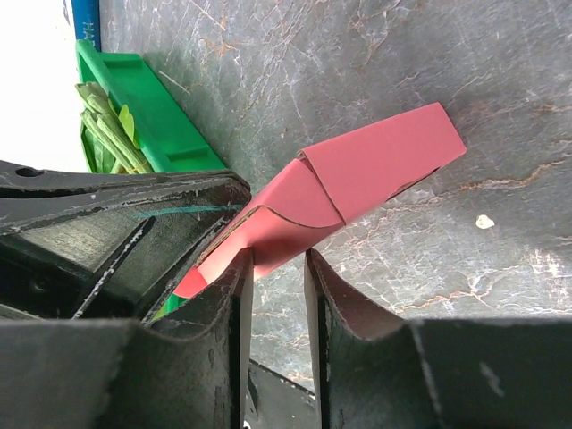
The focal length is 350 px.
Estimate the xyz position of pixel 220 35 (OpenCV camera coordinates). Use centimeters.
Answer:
(-4.8, -13.4, 25.9)

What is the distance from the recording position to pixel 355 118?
185 mm

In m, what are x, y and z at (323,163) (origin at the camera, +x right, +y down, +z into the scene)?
(0.012, -0.017, 0.113)

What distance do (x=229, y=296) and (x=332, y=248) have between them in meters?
0.144

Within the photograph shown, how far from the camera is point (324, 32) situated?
18.4 centimetres

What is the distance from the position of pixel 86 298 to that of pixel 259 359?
28.6 cm

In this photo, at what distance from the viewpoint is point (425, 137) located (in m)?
0.132

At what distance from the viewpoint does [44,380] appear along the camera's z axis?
0.101 feet

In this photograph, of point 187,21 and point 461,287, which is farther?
point 187,21

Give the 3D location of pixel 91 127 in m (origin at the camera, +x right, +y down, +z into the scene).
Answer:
(-0.165, -0.075, 0.297)

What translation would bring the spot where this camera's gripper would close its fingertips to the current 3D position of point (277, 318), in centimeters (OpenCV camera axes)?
(-0.4, 7.7, 17.1)

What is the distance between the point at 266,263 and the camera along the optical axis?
0.145 meters

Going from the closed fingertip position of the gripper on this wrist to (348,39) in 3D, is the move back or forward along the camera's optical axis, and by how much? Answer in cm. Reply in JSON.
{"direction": "forward", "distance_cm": 2.5}

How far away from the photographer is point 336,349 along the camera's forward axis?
0.221 ft

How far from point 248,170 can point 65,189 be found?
17.1 cm

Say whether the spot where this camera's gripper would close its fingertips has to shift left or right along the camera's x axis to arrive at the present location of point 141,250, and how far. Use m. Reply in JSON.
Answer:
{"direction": "left", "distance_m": 0.052}

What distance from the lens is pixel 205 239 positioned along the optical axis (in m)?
0.140

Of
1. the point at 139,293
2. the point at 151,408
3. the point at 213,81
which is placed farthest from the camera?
the point at 213,81

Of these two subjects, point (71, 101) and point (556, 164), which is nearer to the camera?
point (556, 164)

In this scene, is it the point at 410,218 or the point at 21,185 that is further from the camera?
the point at 410,218

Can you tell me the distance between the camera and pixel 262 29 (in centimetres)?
22.1

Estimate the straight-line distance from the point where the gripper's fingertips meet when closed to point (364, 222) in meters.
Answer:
0.073

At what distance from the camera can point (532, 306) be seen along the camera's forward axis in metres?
0.142

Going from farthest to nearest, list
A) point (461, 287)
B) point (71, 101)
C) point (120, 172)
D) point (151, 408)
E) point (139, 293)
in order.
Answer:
point (71, 101) → point (120, 172) → point (461, 287) → point (139, 293) → point (151, 408)

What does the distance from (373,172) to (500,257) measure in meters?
0.075

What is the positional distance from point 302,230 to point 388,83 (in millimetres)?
92

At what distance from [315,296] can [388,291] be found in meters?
0.114
